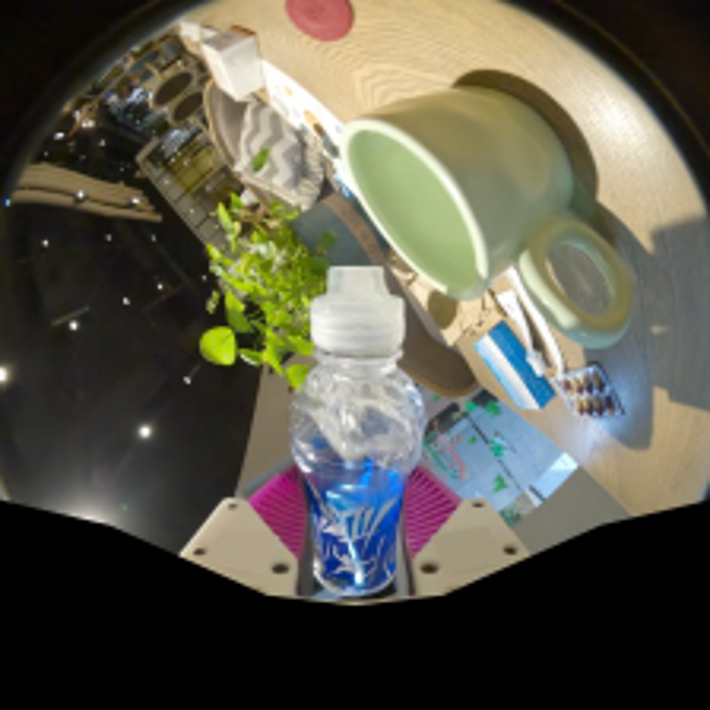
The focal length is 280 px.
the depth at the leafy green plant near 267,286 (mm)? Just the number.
325
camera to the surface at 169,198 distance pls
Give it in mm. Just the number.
4507
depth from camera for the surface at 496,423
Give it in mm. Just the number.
1144
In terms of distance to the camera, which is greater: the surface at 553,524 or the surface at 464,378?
surface at 464,378
